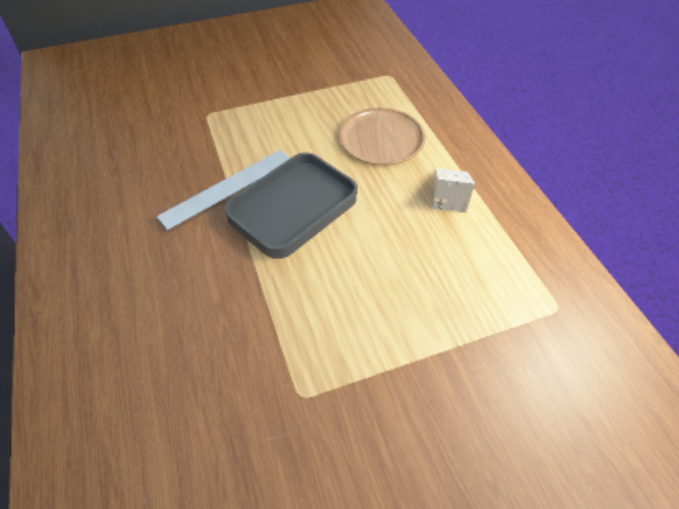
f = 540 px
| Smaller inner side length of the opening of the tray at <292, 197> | 109 mm |
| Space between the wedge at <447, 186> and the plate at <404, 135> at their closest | 35 mm |
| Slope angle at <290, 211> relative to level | 0 degrees |
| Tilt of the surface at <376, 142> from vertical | 90 degrees |
